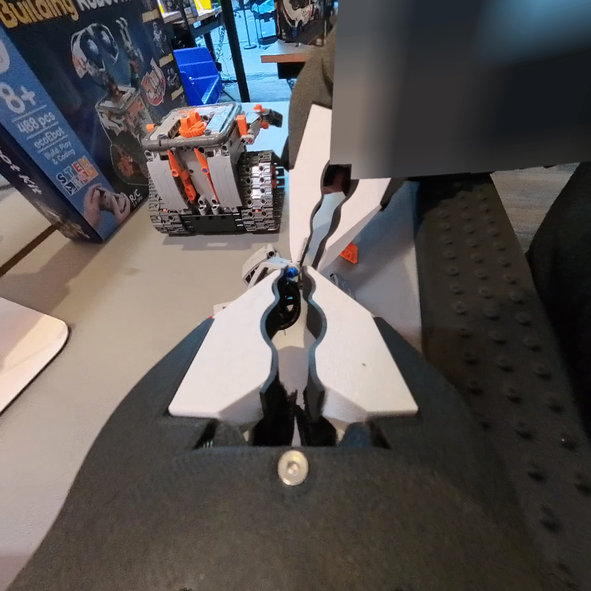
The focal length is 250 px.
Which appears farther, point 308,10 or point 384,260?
point 308,10

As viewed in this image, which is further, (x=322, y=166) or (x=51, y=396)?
(x=51, y=396)

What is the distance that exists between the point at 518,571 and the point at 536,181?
6.112 ft

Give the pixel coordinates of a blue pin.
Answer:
(291, 271)

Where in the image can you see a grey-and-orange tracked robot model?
(211, 172)

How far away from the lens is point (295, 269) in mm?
154

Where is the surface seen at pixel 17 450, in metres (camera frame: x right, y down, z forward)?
(-0.217, 0.121, 0.193)

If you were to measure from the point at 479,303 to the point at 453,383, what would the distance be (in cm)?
8.0

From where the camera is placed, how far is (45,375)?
229 millimetres

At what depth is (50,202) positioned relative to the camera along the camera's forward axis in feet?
0.946

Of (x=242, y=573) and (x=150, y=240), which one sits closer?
(x=242, y=573)

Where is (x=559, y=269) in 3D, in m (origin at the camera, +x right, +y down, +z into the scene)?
(0.216, -0.021, 0.203)

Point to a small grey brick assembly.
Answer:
(260,265)

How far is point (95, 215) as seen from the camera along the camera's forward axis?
1.055ft

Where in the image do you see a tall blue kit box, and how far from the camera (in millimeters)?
[64, 128], 272 millimeters

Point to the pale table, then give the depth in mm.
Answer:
(112, 303), 273 mm

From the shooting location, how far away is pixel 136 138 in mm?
361

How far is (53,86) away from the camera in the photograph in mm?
257

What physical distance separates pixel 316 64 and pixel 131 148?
330 millimetres

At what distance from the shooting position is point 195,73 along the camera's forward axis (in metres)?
0.600

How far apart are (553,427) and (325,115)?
0.793ft

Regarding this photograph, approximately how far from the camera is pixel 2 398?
21.6 centimetres
